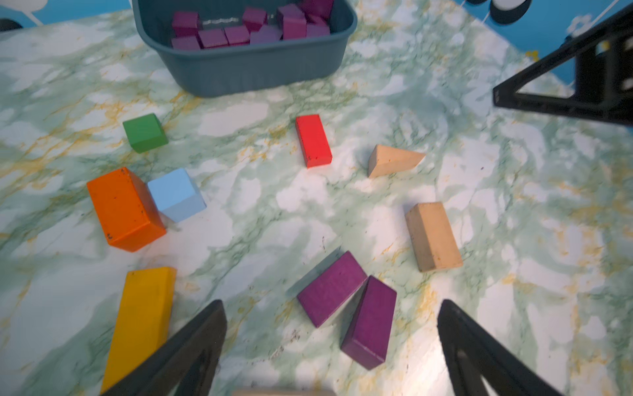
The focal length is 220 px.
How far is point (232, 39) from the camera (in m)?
0.28
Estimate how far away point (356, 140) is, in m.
0.28
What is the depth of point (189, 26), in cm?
27.9
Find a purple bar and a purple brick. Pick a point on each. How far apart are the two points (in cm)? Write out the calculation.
Purple bar: pixel (366, 343), depth ≈ 17.1 cm
Purple brick: pixel (337, 283), depth ≈ 19.4 cm
Gap in the image plane ≈ 3.9 cm
Depth gap = 19.4 - 17.1 = 2.3 cm
Total distance = √(gap in the image plane² + depth gap²) = √(3.9² + 2.3²) = 4.5 cm
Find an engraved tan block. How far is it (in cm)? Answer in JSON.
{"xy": [436, 249], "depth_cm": 20.5}
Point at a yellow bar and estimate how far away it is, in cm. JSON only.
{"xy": [141, 327], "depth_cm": 15.9}
